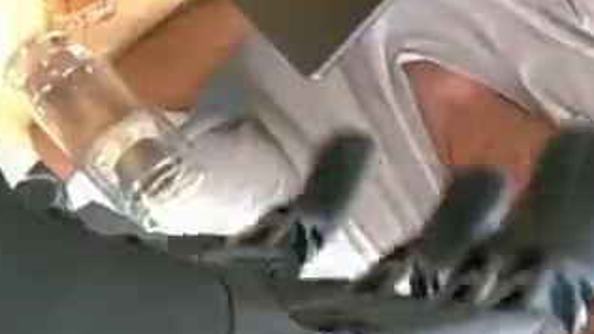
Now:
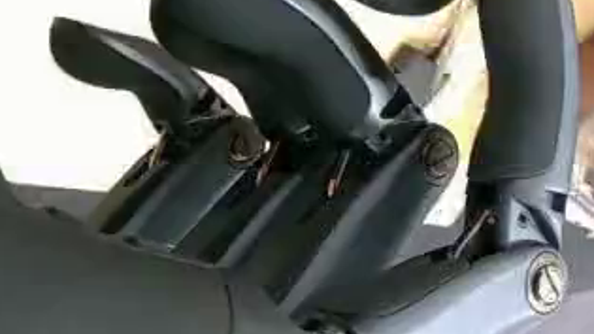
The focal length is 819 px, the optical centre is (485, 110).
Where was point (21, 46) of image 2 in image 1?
out of view
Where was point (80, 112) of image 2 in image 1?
out of view
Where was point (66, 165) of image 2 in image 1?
out of view
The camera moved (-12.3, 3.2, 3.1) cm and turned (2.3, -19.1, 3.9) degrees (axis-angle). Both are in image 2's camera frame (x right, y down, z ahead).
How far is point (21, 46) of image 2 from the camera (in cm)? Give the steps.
Same point in image 1: out of view, so can't triangulate
Depth by eye ≈ 32.9 cm
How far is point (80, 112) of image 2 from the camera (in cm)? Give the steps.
Same point in image 1: out of view, so can't triangulate
Depth by eye ≈ 36.9 cm
